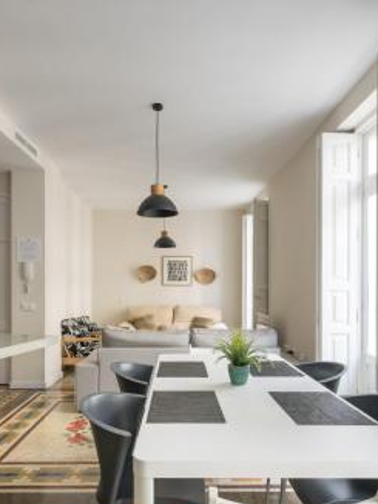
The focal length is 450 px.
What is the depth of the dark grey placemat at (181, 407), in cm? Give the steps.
Endpoints: (146, 416), (224, 416)
Physical span ≈ 31.1 cm
Span in the image = 224 - 146 = 78 px
Depth = focal length · physical span / span in the image = 450 · 31.1 / 78 = 179.4 cm
